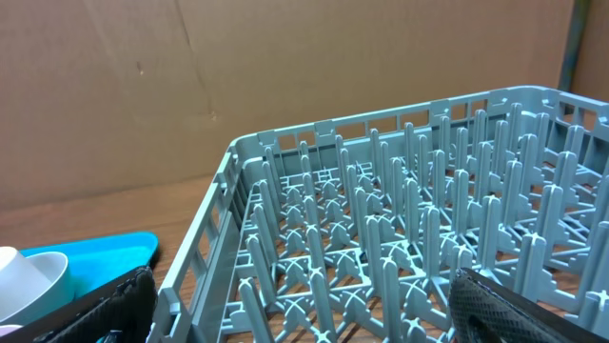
Q1. how much left or right till im lined up with the white cup @ (x=24, y=281)
A1. 30.1 cm to the left

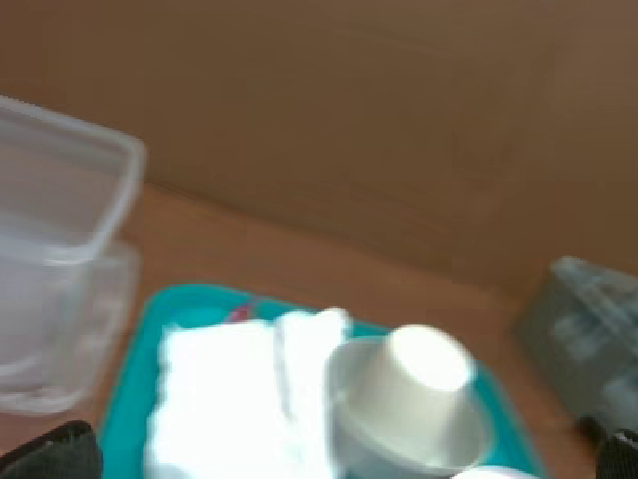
Q2. how much left or right till im lined up with the white cup @ (x=404, y=401)
A2. 3.2 cm to the right

